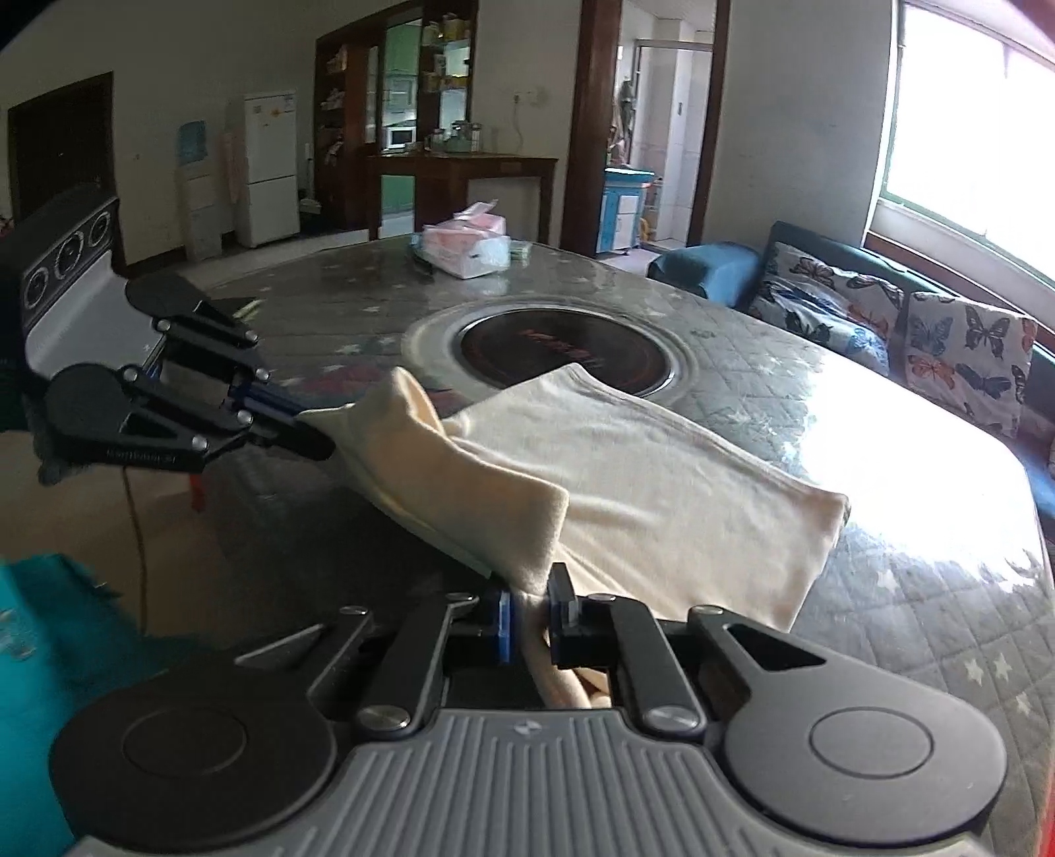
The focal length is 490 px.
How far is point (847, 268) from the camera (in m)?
1.62
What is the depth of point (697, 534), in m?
0.29
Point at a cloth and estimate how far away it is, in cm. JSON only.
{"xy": [573, 471], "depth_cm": 33.6}
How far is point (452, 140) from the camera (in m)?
2.50
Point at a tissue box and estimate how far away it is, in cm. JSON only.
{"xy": [467, 245], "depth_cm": 67.9}
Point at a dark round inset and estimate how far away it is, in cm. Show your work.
Position in the image: (514, 346)
Endpoints: (458, 344), (667, 355)
Span in the image = √((667 − 458)² + (355 − 344)²) = 209 px
True span ≈ 23.4 cm
Distance from the camera = focal length × true span / span in the image = 490 × 23.4 / 209 = 54.9 cm
